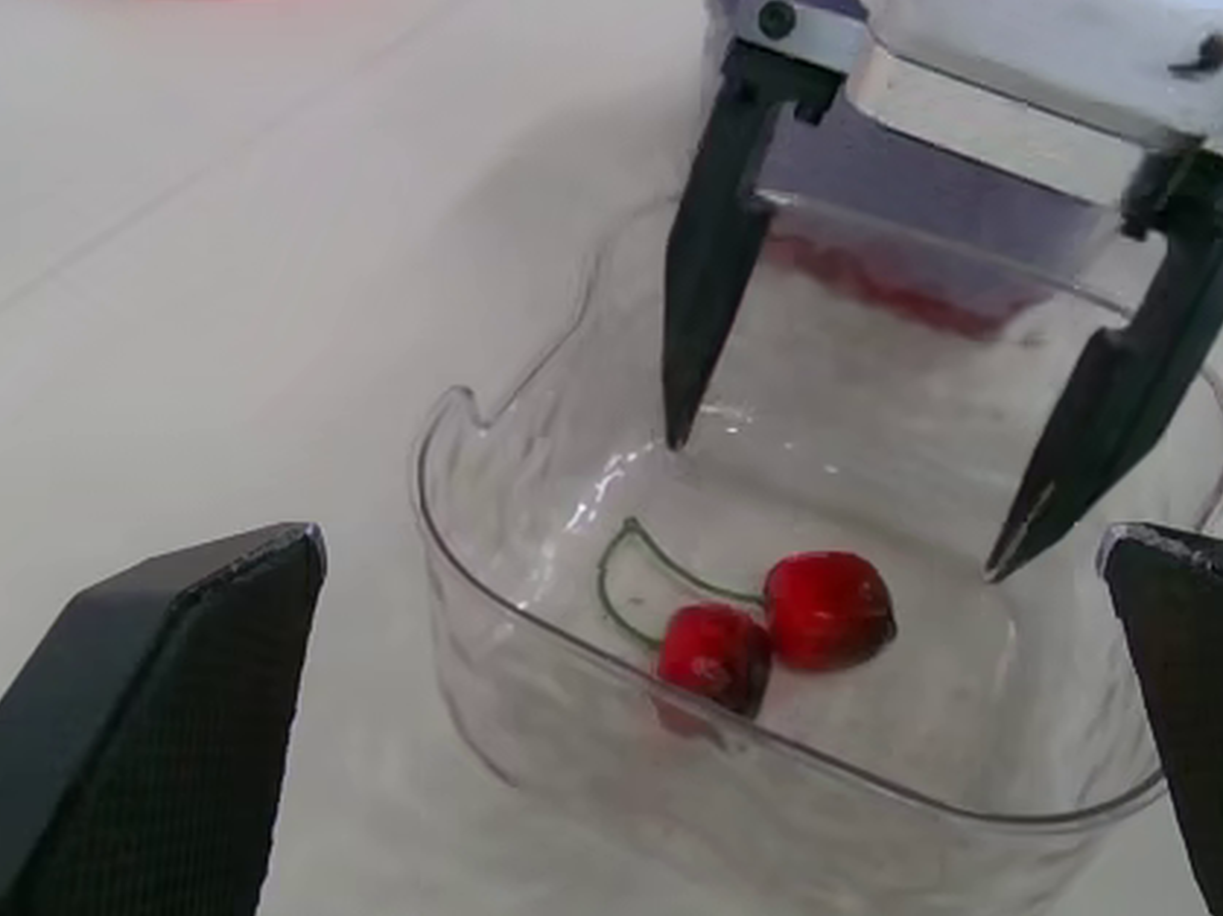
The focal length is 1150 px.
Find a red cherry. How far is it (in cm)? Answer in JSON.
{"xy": [824, 599], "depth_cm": 27.0}
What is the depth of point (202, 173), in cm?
40.6
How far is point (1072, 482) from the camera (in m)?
0.237
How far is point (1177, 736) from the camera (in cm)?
8.9
